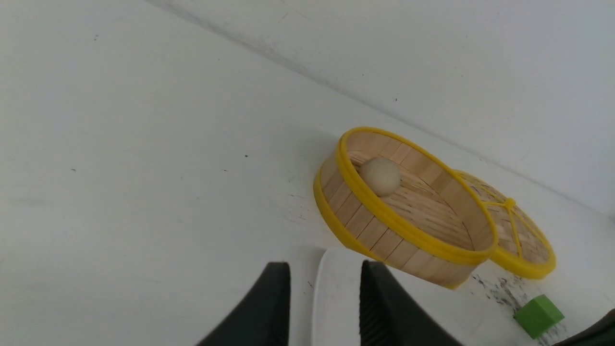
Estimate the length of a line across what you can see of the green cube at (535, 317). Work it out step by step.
Physical span ≈ 4.6 cm
Endpoints: (523, 328), (553, 304)
Span in the image = √((553 − 523)² + (328 − 304)²) = 38 px
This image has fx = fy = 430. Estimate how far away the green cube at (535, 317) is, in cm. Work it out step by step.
Distance = focal length × physical span / span in the image = 430 × 4.6 / 38 = 52.1 cm
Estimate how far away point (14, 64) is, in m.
0.43
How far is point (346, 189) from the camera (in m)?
0.47
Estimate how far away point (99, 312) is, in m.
0.28
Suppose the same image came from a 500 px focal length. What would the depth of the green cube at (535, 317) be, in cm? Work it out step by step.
Distance = focal length × physical span / span in the image = 500 × 4.6 / 38 = 60.5 cm
